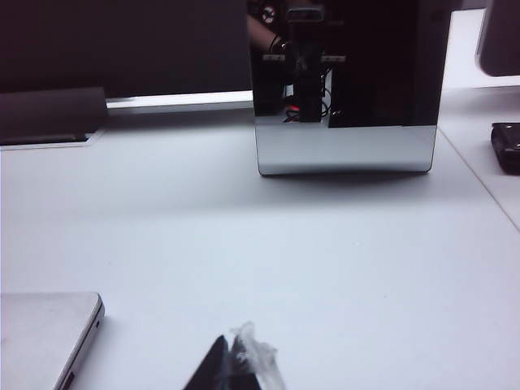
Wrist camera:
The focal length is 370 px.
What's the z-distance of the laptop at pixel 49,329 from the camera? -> Roughly 25.6 centimeters
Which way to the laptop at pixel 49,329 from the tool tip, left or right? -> Left
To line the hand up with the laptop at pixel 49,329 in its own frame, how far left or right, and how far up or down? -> Left by 14.1 centimeters; down by 13.2 centimeters
